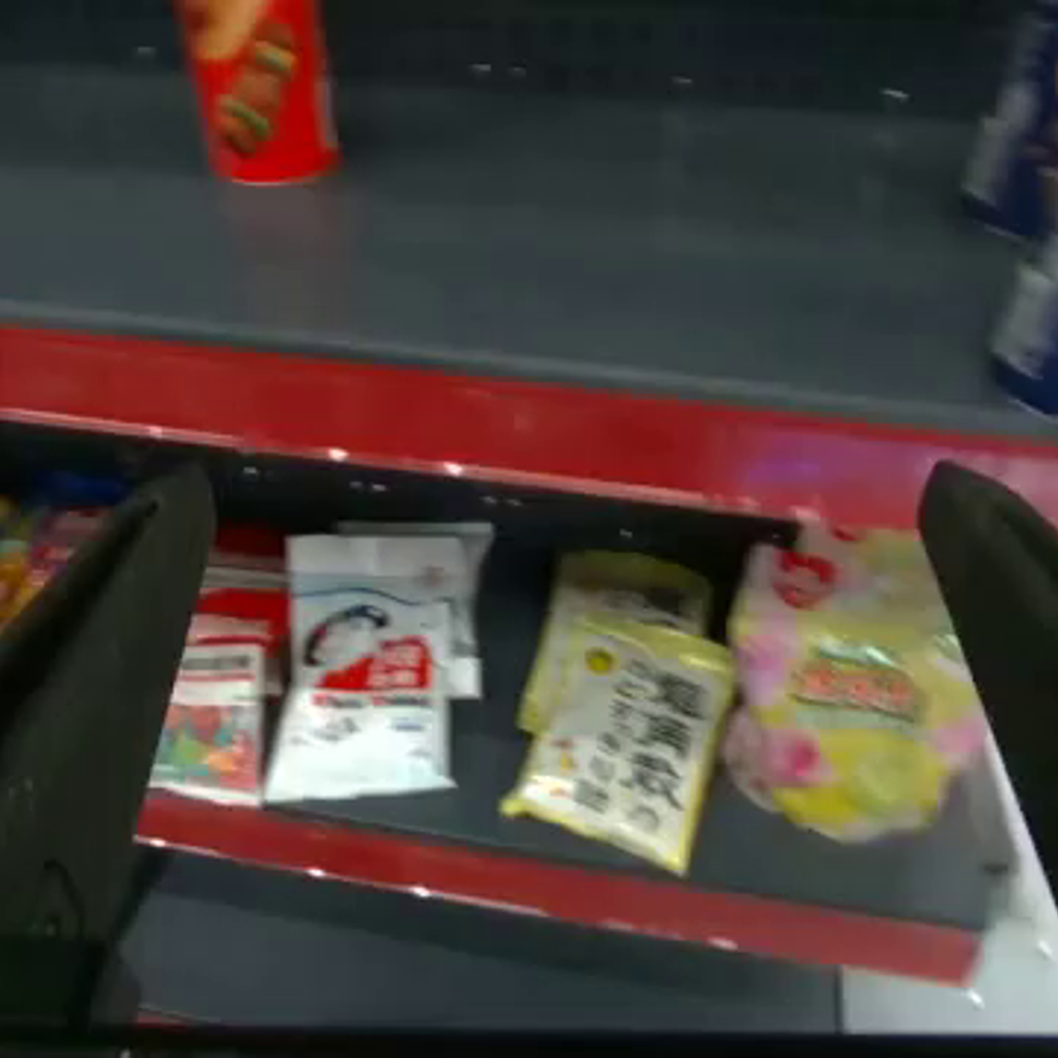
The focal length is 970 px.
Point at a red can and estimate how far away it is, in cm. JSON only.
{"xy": [257, 83], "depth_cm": 46.8}
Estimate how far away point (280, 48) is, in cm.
46.0
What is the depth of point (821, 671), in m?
0.64
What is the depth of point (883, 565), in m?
0.63
